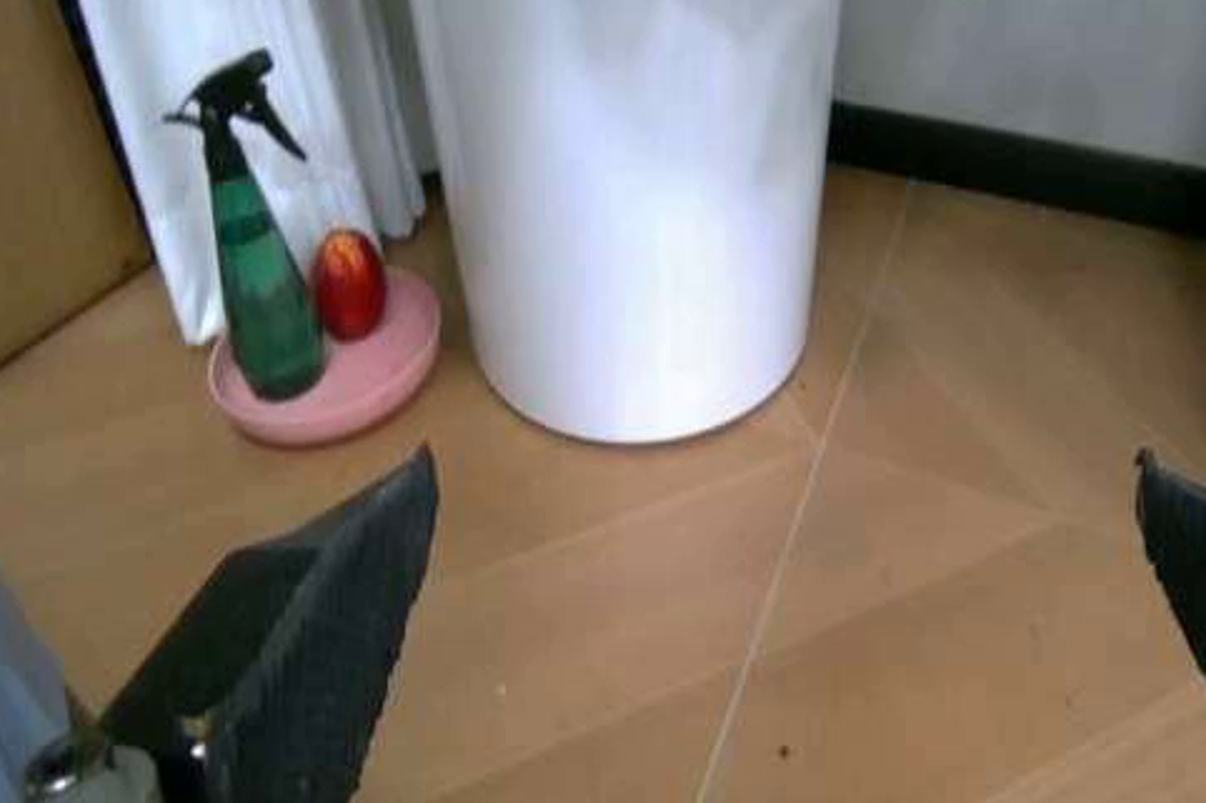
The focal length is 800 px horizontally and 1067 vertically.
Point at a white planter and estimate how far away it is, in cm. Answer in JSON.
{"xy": [631, 58], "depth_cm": 55.4}
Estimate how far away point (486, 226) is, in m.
0.666
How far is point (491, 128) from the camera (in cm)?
61.0
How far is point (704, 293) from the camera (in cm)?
65.9
